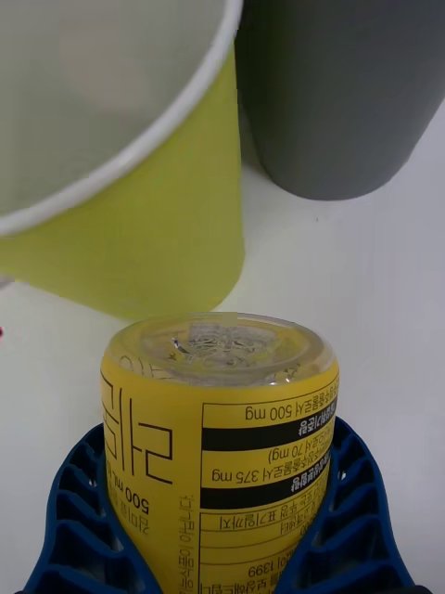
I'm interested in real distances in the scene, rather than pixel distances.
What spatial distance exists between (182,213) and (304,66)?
0.449ft

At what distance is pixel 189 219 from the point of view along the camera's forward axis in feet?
0.61

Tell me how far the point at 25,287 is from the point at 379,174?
0.38 meters

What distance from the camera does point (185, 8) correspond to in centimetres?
20.1

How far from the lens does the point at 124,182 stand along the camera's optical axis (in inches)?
5.08

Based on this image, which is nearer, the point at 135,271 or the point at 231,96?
the point at 231,96

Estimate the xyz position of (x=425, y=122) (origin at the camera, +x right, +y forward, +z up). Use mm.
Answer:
(163, 289, 142)

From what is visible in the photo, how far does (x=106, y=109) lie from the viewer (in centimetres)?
29.1

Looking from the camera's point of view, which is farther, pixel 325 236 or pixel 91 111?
pixel 325 236

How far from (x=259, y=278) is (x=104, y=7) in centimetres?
23.5

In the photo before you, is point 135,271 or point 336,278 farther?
point 336,278

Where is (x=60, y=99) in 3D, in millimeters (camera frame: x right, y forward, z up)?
(-122, 275, 152)

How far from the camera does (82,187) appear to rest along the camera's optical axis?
12.2 centimetres

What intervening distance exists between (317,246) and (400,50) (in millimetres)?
170

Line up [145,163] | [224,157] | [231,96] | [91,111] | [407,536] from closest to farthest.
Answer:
[145,163], [231,96], [224,157], [407,536], [91,111]

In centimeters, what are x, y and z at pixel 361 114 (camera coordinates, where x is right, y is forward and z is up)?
(9.9, 25.6, 13.0)

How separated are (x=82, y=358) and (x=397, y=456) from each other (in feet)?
0.94

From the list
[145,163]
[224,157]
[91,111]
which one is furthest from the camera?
[91,111]

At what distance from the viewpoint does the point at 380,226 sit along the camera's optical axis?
0.34m

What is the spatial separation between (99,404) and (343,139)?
30.7cm

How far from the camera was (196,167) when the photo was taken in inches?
6.18

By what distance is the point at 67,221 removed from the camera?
13.1 centimetres

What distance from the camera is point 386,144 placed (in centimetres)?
29.3
